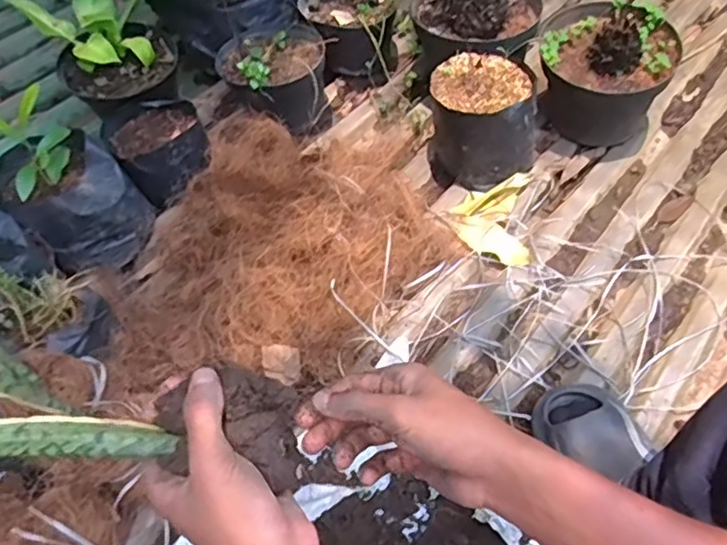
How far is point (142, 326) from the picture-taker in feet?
2.794

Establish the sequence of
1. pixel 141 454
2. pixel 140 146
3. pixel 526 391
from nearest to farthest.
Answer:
pixel 141 454, pixel 526 391, pixel 140 146

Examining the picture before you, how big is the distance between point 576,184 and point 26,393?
77.2 cm

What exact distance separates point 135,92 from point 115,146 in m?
0.093

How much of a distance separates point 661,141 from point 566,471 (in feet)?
2.753

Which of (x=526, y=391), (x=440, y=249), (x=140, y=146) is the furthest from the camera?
(x=140, y=146)

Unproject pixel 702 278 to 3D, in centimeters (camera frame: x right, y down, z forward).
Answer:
(49.9, 0.9, 84.6)

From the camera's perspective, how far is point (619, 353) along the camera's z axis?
0.776m

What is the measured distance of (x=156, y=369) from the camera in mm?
787

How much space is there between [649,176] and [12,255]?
3.013ft

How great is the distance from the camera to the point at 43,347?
2.485 feet

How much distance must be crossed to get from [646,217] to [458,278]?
0.306 meters

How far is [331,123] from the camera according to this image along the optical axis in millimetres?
1094

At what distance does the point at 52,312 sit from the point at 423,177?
0.529 metres

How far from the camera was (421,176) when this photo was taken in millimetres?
966

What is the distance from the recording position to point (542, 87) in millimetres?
969

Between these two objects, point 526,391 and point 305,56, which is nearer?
point 526,391

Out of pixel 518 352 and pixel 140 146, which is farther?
pixel 140 146

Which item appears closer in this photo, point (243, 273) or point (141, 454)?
point (141, 454)

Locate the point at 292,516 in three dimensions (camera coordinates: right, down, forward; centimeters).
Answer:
(-4.0, 14.6, 38.1)

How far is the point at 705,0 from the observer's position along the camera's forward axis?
46.52 inches

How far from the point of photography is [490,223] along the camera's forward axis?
0.895 metres

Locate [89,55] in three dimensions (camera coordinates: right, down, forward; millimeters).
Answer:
(-379, -309, 932)
